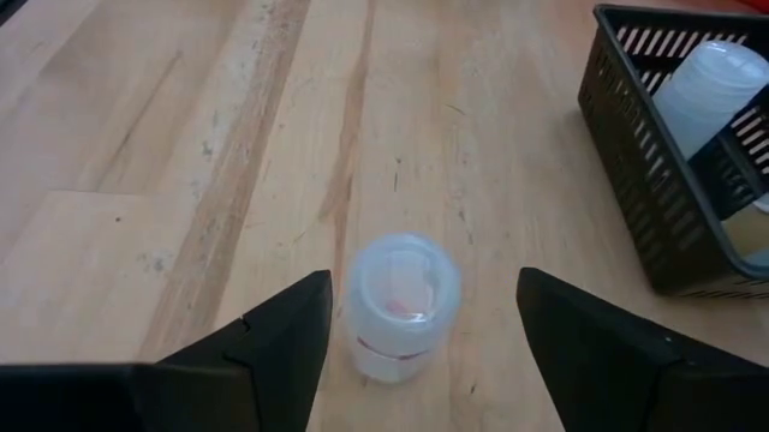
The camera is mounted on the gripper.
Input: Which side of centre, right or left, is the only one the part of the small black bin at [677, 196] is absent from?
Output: Left
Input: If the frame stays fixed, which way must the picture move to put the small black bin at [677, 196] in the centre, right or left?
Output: Left
